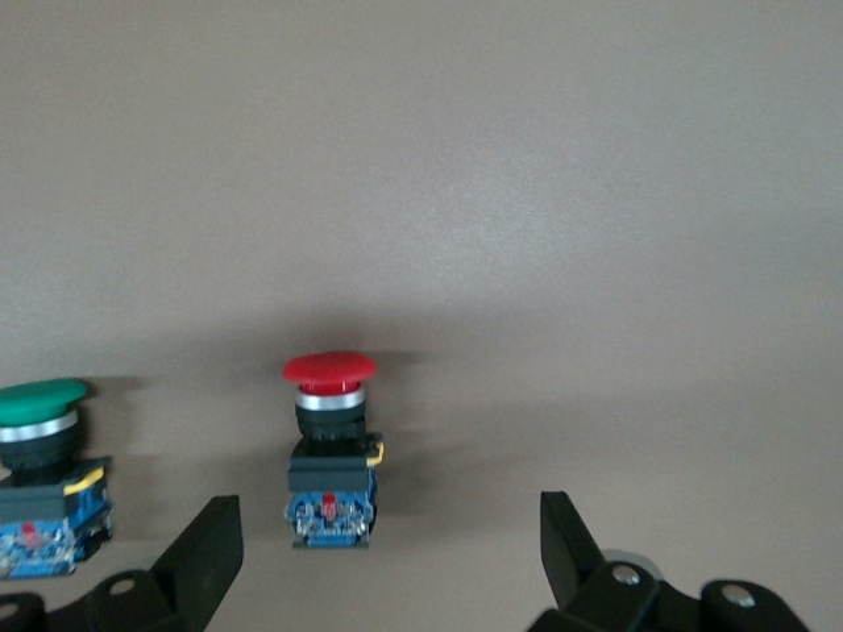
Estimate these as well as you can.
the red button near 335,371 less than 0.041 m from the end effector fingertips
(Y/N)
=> N
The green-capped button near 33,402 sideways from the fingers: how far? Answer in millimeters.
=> About 152 mm left.
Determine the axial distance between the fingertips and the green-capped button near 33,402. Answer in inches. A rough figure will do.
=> 2 in more.
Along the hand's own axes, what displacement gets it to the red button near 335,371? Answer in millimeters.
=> The gripper should go 26 mm left, 32 mm up and 52 mm forward.
